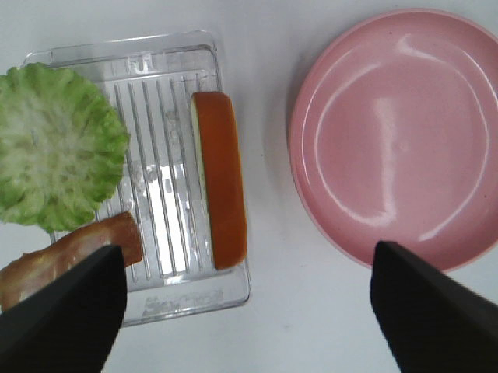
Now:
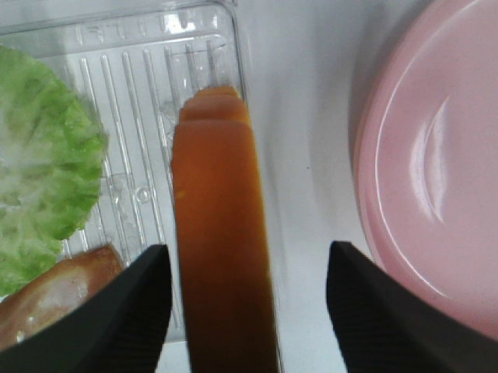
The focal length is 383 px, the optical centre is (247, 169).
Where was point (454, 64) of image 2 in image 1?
[347, 88]
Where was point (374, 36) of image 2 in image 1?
[299, 72]
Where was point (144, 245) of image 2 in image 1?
[151, 212]
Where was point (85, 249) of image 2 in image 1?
[110, 214]
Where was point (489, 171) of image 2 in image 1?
[374, 154]
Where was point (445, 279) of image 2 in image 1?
[355, 226]
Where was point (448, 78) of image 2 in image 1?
[344, 96]
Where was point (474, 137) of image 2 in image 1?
[363, 132]
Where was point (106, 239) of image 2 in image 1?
[126, 208]
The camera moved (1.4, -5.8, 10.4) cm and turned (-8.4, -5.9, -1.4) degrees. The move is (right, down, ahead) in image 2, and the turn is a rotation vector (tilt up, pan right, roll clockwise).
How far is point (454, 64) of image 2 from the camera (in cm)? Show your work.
Match in image 1: (347, 88)
Lens distortion: small
Corrected for the turn = (347, 88) rotated by (8.4, 5.9, 1.4) degrees = (399, 26)
Shift in x = 399 - 454 = -55 px
Pixels from centre = 399 - 247 = 152 px
Depth = (focal length * move right - pixels from centre * move ahead) / shift = (383 * 1.4 - 152 * 10.4) / (-55) = (536.2 - 1580.8) / (-55) = -1044.6 / (-55) = 19.0 cm
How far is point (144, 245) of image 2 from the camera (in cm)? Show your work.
Match in image 1: (151, 212)
Lens distortion: small
Corrected for the turn = (151, 212) rotated by (8.4, 5.9, 1.4) degrees = (192, 154)
Shift in y = 154 - 245 = -91 px
Pixels from centre = 154 - 169 = -15 px
Depth = (focal length * move down - pixels from centre * move ahead) / shift = (383 * (-5.8) - (-15) * 10.4) / (-91) = (-2221.4 - (-156)) / (-91) = -2065.4 / (-91) = 22.7 cm
